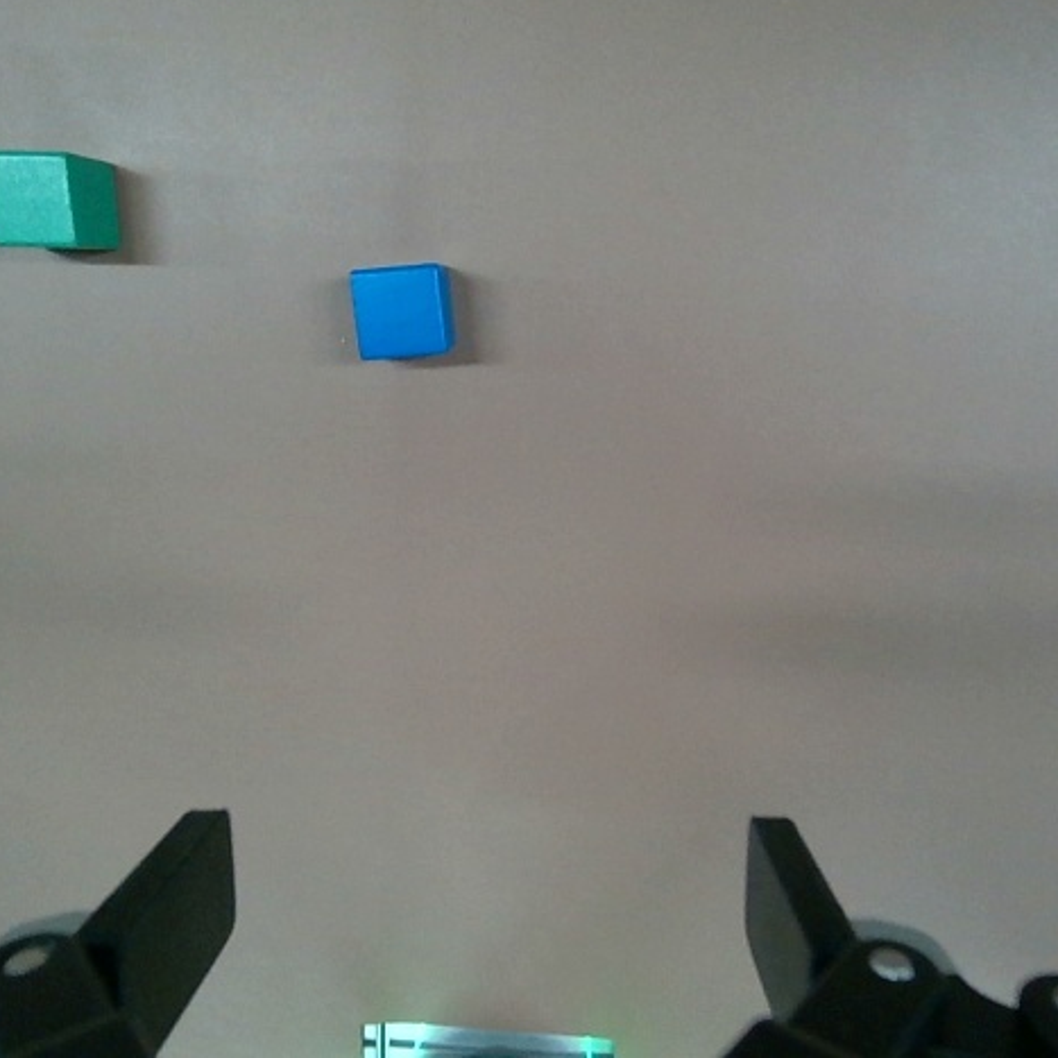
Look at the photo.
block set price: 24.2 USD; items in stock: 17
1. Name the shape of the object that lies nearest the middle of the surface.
A cube
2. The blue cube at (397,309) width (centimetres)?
~5.6 cm
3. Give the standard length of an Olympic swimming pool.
50 metres
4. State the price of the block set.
24.2 USD
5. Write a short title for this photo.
Gripper Facing Two Coloured Blocks
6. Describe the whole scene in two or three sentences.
Two coloured blocks, one blue and one green, rest on a plain grey-brown surface, with the green one cut off by the left edge. Two dark gripper fingers reach in from the bottom corners, and a shiny, pale greenish object is partly visible between them at the bottom edge.
